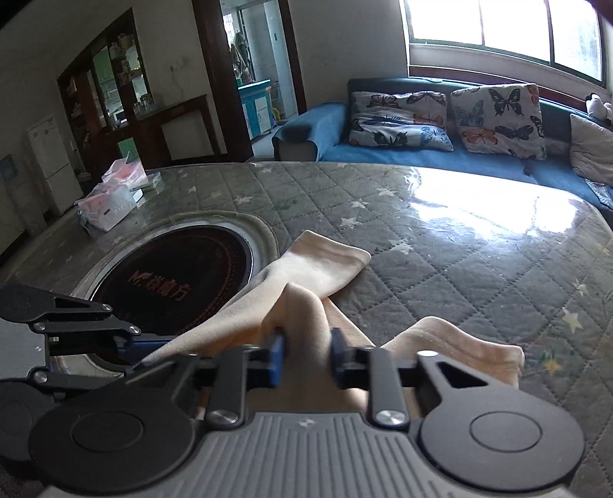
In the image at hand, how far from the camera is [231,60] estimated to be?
2011 mm

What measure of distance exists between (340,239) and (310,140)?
1.062 m

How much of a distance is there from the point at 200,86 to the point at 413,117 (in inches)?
72.19

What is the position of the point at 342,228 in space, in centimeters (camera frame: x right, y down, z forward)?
(4.0, -4.2, 32.0)

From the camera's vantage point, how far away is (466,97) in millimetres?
1277

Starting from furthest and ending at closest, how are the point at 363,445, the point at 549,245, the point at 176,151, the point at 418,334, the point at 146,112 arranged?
the point at 176,151 → the point at 146,112 → the point at 549,245 → the point at 418,334 → the point at 363,445

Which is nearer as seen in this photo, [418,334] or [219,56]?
[418,334]

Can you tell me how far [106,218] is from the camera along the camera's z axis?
0.430m

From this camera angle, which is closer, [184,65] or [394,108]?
[394,108]

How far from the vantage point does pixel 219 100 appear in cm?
212.7

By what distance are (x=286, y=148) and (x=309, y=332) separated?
1.309 m

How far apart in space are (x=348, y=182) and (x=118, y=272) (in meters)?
0.362

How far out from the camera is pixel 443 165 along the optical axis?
1178 mm

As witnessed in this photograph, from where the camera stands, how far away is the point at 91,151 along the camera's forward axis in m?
3.065

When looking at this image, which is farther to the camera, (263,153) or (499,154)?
(263,153)

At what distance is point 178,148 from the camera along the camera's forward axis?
2.446 metres

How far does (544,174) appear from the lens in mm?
1050

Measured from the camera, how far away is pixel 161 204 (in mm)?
478

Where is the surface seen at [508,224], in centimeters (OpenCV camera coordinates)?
(24.8, -5.1, 28.5)

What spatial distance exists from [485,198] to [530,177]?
116.6 centimetres

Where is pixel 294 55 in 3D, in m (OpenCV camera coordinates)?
(-0.091, -1.528, 1.660)

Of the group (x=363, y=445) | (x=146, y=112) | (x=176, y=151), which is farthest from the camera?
(x=176, y=151)

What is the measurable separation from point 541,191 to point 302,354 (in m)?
0.465
